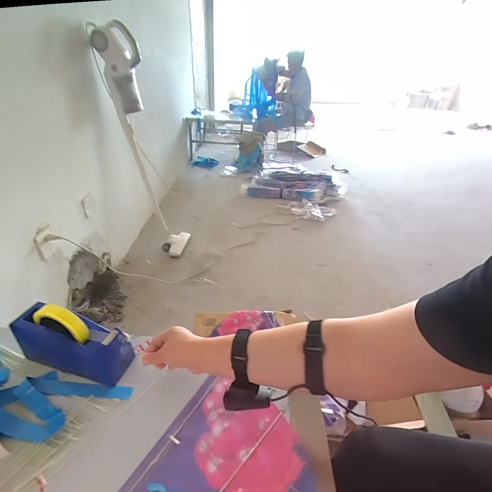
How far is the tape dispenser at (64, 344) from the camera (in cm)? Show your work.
Opposite edges: (11, 321), (131, 363)
Real size ≈ 23.5 cm
Apparent size = sqrt((131 - 11)^2 + (363 - 321)^2) = 127 px
Focal length ≈ 280 px
Distance = focal length * real size / apparent size = 280 * 23.5 / 127 = 51.8 cm
